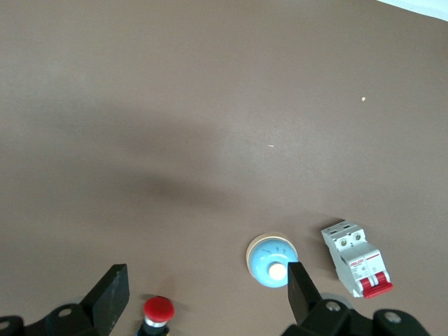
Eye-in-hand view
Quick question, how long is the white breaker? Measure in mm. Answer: about 87 millimetres
